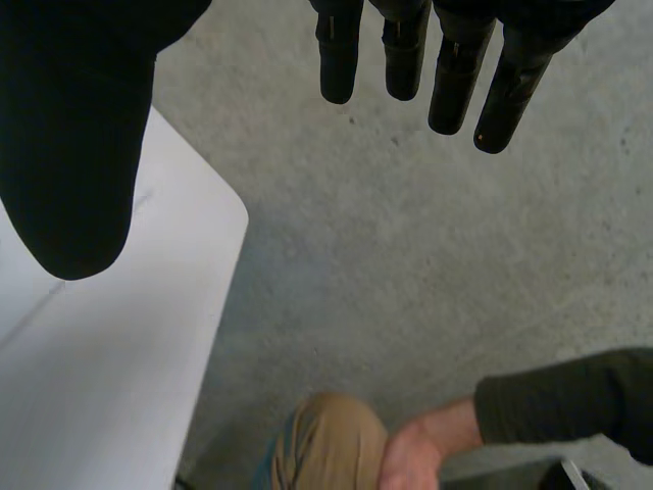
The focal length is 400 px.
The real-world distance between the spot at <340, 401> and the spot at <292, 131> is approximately 39.4 cm.
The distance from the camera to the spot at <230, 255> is 50.3 cm.
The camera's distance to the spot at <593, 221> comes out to 68.1 cm.
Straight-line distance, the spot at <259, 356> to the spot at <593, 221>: 66.0 cm.
